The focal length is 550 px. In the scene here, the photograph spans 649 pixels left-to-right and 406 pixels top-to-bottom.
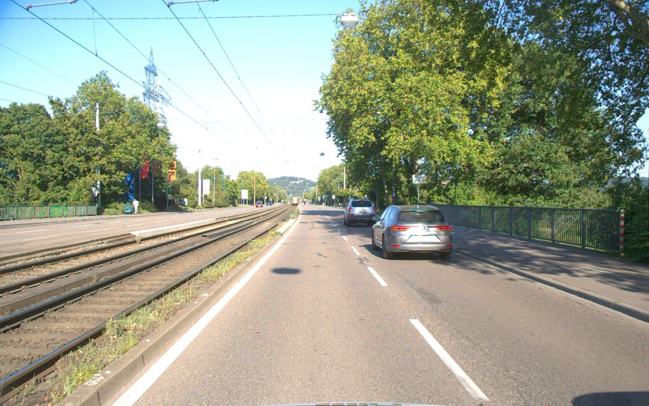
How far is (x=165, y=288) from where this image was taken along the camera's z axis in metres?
9.70

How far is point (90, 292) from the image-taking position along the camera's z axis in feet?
33.6

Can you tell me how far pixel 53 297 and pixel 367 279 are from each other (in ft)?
19.2

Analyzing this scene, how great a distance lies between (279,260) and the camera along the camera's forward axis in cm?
1415

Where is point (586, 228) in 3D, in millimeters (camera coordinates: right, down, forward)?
(7703, 811, 16370)

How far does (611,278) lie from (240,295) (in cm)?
707

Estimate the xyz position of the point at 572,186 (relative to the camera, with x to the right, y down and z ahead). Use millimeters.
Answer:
(22690, -1124, 50999)

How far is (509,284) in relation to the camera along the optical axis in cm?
1051

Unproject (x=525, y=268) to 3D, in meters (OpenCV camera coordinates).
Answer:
(4.40, 1.48, 12.28)

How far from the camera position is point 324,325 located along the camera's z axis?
22.7ft

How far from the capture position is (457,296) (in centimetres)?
904

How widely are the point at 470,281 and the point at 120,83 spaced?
6288cm

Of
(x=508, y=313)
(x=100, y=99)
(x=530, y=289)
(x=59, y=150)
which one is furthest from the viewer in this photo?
(x=100, y=99)

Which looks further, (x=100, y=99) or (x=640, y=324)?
(x=100, y=99)

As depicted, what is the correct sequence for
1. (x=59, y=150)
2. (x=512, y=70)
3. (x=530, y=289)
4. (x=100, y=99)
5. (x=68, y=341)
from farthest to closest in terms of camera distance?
(x=100, y=99) → (x=59, y=150) → (x=512, y=70) → (x=530, y=289) → (x=68, y=341)

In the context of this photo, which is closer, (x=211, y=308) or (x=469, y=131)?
(x=211, y=308)

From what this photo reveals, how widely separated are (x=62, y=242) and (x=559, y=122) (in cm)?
1979

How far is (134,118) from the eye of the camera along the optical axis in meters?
65.7

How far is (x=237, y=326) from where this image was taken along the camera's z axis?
6.71 meters

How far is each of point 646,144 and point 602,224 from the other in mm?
8089

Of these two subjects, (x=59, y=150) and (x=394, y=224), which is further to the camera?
(x=59, y=150)

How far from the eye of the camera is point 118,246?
65.0 feet

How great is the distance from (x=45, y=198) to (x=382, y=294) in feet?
166
